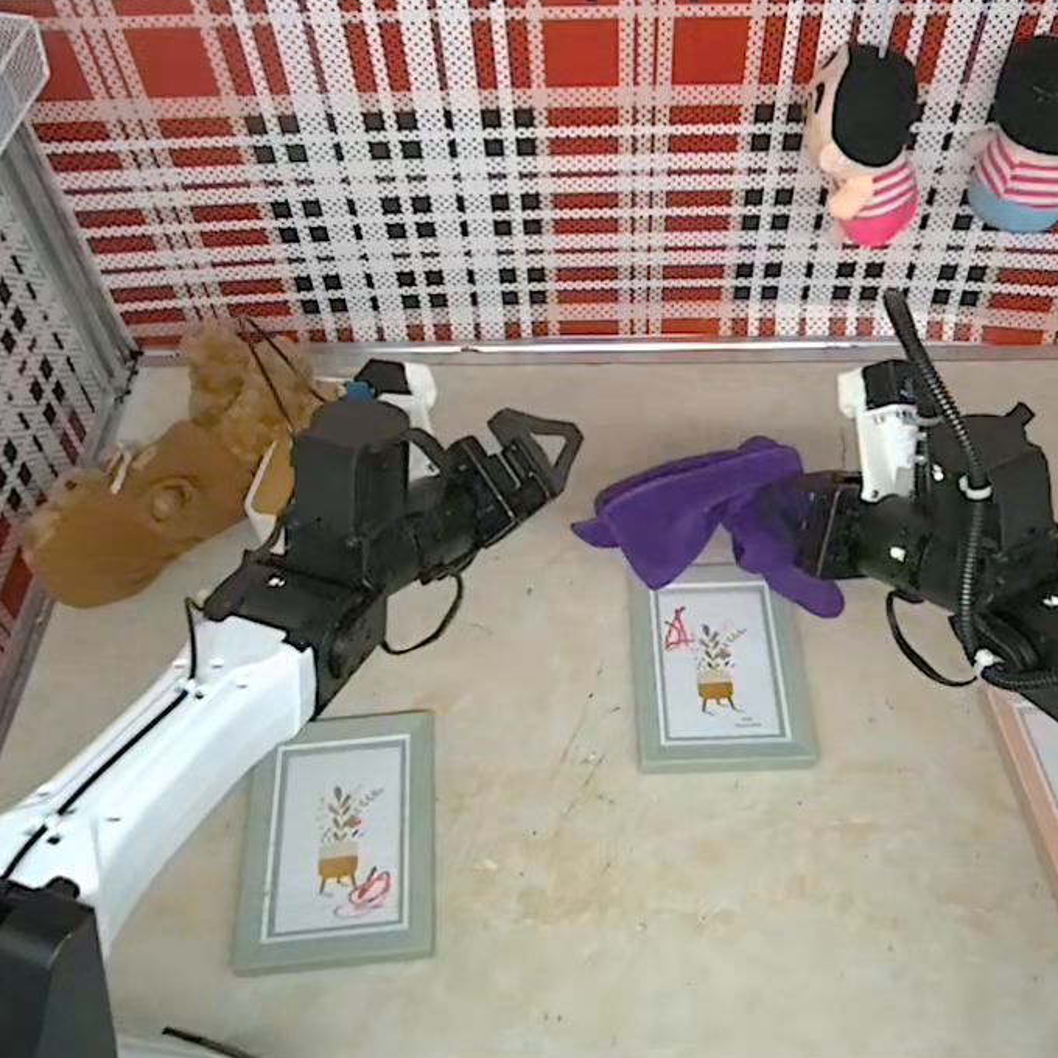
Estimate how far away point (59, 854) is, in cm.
45.2
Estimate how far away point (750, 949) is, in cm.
86.0
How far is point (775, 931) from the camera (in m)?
0.86
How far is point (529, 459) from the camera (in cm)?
73.2
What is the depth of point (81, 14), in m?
0.97
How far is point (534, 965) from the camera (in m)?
0.84
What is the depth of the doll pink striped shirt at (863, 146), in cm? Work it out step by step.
Edge pixels: (859, 42), (867, 250)
Actual size ≈ 17.7 cm
Size in the image = √((867 - 859)² + (250 - 42)²) = 208 px
Focal length ≈ 1140 px
Depth = focal length · actual size / size in the image = 1140 · 17.7 / 208 = 97.0 cm
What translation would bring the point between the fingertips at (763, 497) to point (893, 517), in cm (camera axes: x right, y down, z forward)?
7.0, 1.0, -10.6
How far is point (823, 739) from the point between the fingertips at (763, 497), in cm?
24.2
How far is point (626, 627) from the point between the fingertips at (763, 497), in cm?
24.3
